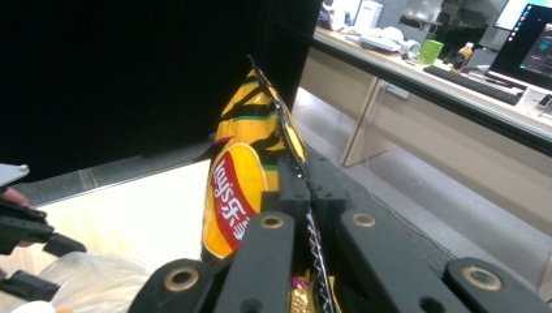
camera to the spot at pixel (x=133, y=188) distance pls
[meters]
0.551 metres
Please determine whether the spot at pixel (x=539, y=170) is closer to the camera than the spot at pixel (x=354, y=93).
Yep
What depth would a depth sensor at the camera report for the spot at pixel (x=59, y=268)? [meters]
0.327 metres
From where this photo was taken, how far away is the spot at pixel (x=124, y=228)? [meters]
0.473 metres
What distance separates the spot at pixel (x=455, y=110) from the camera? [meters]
0.940 metres
